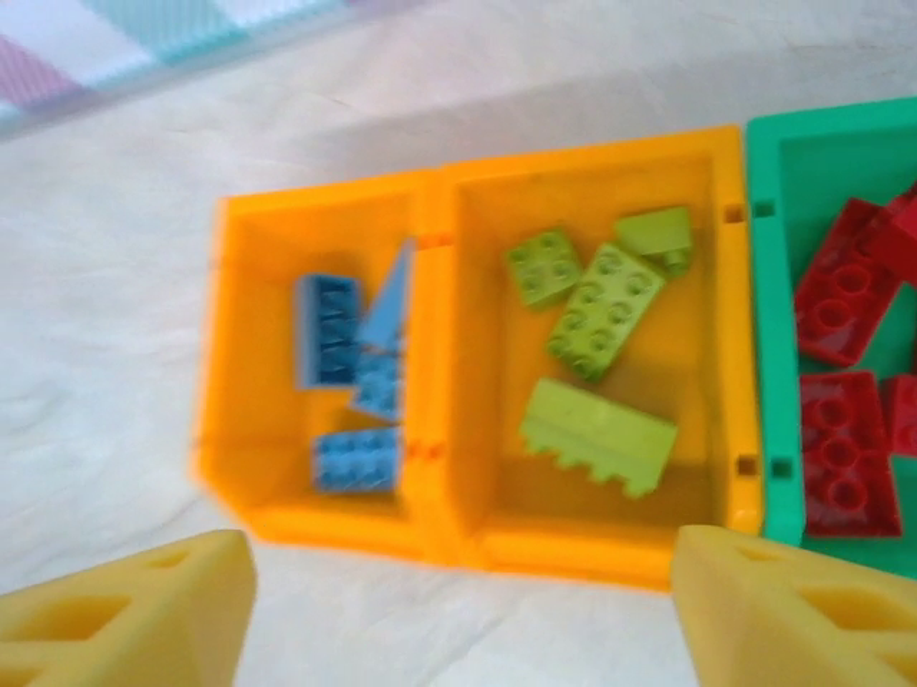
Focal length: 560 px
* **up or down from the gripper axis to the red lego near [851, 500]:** down
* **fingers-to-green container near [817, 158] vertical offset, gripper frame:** 44mm up
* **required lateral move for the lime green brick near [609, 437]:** right
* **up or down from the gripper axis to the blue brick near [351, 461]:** down
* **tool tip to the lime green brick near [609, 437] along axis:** 133mm
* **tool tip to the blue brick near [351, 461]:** 216mm
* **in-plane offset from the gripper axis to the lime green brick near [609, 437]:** 66mm right; 70mm down
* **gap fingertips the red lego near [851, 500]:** 202mm
